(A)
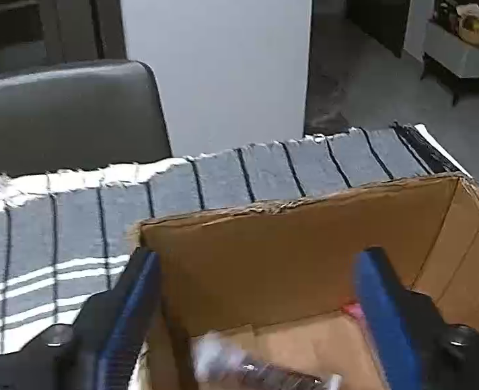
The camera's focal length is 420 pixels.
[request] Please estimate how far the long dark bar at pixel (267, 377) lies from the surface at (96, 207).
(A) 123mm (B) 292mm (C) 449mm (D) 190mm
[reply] (B)
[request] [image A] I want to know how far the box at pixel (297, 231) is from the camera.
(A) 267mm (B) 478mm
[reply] (A)
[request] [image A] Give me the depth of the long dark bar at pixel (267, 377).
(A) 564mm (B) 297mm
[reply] (B)
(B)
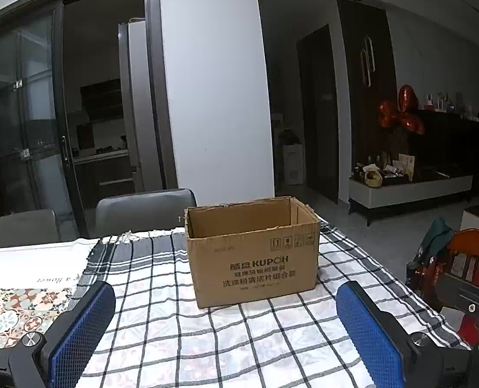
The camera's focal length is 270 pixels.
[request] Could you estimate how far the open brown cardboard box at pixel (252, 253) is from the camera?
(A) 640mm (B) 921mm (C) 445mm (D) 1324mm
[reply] (C)
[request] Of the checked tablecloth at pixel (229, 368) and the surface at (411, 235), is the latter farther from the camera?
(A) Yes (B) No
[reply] (A)
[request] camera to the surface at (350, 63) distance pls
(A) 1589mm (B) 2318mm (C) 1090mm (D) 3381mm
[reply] (B)
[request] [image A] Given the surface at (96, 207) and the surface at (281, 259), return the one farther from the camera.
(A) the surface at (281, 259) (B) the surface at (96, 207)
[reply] (B)
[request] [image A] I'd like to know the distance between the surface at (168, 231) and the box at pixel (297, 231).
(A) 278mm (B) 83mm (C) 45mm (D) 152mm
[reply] (B)
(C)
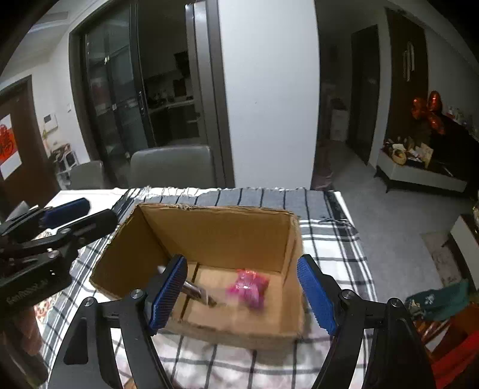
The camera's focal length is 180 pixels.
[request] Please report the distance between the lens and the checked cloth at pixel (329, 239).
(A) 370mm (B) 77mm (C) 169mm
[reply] (A)
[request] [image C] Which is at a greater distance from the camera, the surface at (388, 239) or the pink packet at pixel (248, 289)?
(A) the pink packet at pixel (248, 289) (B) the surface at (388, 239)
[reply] (B)
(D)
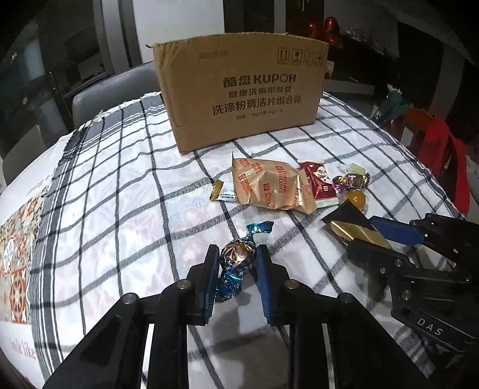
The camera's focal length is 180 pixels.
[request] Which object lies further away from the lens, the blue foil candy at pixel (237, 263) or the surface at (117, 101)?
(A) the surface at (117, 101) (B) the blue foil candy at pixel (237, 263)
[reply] (A)
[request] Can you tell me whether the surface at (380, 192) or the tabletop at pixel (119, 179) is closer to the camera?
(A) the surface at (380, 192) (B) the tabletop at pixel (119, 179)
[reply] (A)
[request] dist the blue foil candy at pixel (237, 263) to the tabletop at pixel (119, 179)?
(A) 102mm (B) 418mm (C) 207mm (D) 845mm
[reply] (C)
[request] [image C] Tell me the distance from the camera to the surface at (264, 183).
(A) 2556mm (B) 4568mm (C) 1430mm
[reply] (C)
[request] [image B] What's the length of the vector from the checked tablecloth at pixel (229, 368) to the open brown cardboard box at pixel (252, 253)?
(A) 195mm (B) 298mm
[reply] (A)
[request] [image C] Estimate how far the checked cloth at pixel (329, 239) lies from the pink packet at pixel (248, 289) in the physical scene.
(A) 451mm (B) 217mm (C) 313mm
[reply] (B)
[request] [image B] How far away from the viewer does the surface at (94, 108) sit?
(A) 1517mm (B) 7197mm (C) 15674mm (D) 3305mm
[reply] (D)
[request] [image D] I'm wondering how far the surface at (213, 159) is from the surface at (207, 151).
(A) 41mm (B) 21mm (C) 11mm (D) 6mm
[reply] (B)
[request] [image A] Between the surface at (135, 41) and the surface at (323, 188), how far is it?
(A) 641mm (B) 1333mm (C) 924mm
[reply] (C)
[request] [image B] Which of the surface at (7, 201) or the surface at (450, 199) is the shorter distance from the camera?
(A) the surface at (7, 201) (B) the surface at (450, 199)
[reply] (A)
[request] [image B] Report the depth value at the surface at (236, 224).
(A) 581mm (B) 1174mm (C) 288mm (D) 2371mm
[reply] (A)
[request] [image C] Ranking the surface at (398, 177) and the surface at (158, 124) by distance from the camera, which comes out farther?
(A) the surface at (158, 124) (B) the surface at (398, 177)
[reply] (A)
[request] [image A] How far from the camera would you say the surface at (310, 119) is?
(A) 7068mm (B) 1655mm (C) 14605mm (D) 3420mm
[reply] (B)
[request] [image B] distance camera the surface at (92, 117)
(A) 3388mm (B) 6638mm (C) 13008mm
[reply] (A)
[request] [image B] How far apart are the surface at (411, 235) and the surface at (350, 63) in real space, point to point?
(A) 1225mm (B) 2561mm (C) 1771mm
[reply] (C)
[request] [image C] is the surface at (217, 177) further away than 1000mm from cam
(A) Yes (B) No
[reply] (A)
